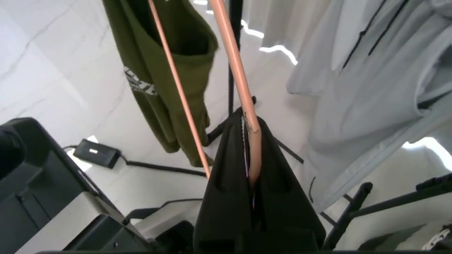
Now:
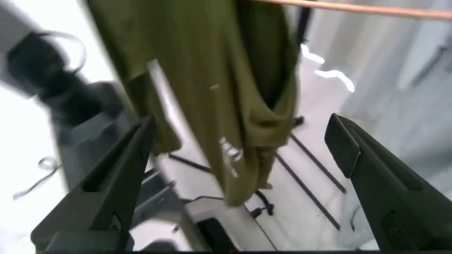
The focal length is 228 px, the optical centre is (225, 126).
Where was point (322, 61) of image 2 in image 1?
[262, 35]
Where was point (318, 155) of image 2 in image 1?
[273, 132]
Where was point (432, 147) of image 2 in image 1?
[364, 128]
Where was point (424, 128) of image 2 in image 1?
[356, 110]
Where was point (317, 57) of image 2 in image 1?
[257, 32]
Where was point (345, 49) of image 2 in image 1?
[283, 22]
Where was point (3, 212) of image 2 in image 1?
out of view
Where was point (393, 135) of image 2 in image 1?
[333, 114]
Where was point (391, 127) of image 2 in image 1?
[331, 106]
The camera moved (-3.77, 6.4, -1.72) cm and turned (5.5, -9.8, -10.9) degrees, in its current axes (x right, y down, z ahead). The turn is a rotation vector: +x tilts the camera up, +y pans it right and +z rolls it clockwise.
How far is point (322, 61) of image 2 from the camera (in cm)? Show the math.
Match in image 1: (262, 35)
Lens distortion: small
Corrected for the turn = (262, 35) rotated by (-5.5, 9.8, 10.9) degrees = (317, 68)
Shift in y = 68 - 61 = 7 px, too small to triangulate
Depth: about 149.3 cm
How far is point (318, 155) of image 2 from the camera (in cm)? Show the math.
Match in image 1: (273, 132)
Lens distortion: small
Corrected for the turn = (273, 132) rotated by (-5.5, 9.8, 10.9) degrees = (312, 168)
Shift in y = 168 - 155 = 13 px
Pixels from centre = 168 - 126 = 42 px
Depth = (focal length * move down - pixels from centre * move ahead) / shift = (228 * 6.4 - 42 * (-1.72)) / 13 = (1459.2 - (-72.24)) / 13 = 1531.44 / 13 = 117.8 cm
